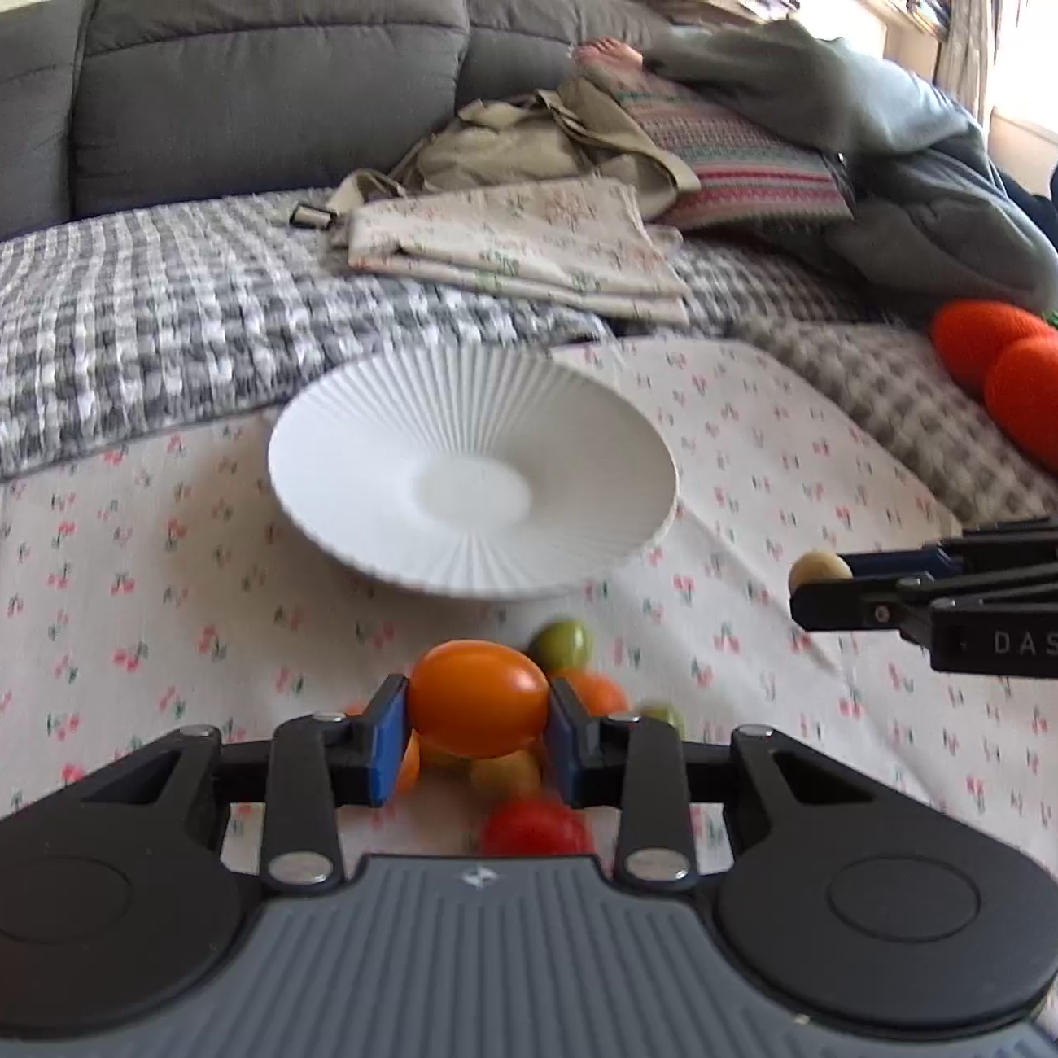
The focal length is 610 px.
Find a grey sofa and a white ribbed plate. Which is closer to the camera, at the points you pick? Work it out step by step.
Grey sofa: pixel (160, 98), depth ≈ 57.1 cm
White ribbed plate: pixel (478, 562), depth ≈ 27.6 cm
Comparison: 27.6 < 57.1
Answer: white ribbed plate
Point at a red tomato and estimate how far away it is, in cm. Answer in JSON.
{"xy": [535, 827], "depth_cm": 18.4}
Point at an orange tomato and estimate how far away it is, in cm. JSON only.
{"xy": [480, 698], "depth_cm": 13.3}
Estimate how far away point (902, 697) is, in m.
0.256
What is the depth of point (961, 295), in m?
0.446
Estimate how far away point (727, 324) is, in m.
0.538
